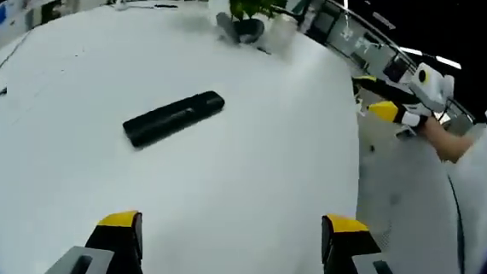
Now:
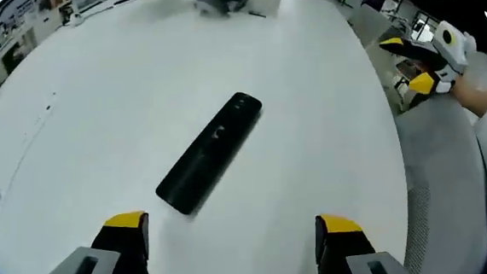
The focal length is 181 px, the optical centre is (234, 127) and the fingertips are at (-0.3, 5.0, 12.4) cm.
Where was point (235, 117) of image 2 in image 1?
[202, 105]
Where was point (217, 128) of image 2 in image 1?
[187, 108]
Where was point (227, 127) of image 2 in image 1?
[192, 109]
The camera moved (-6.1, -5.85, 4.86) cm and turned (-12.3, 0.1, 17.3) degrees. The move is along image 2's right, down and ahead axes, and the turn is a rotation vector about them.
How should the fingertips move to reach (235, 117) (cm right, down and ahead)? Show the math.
In image 1: (202, 105)
Lens distortion: small
With the camera's turn undone = (202, 105) rotated by (12.3, -0.1, -17.3) degrees = (189, 76)
Disparity in x = 189 - 235 = -46 px
Pixels from centre = 189 - 234 = -45 px
Depth = (focal length * move right - pixels from centre * move ahead) / disparity = (181 * (-6.1) - (-45) * 4.86) / (-46) = (-1104.1 - (-218.7)) / (-46) = -885.4 / (-46) = 19.2 cm
Right of the camera = (x - centre x) * depth / focal length = (235 - 234) * 19.2 / 181 = 0.1 cm
Down from the camera = (y - centre y) * depth / focal length = (117 - 127) * 19.2 / 181 = -1.1 cm
Offset = (right, down, depth) - fingertips = (0.1, -1.1, 19.2) - (-0.3, 5.0, 12.4) = (0.4, -6.1, 6.8) cm
Between the fingers? no
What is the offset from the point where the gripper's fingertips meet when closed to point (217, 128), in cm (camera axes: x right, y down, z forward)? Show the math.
In image 1: (187, 108)
Lens distortion: small
With the camera's turn undone = (187, 108) rotated by (12.3, -0.1, -17.3) degrees = (175, 84)
Disparity in y = 84 - 128 = -44 px
Pixels from centre = 84 - 127 = -43 px
Depth = (focal length * move down - pixels from centre * move ahead) / disparity = (181 * (-5.85) - (-43) * 4.86) / (-44) = (-1058.85 - (-208.98)) / (-44) = -849.87 / (-44) = 19.3 cm
Right of the camera = (x - centre x) * depth / focal length = (217 - 234) * 19.3 / 181 = -1.8 cm
Down from the camera = (y - centre y) * depth / focal length = (128 - 127) * 19.3 / 181 = 0.1 cm
Offset = (right, down, depth) - fingertips = (-1.8, 0.1, 19.3) - (-0.3, 5.0, 12.4) = (-1.5, -4.9, 6.9) cm
Between the fingers? no
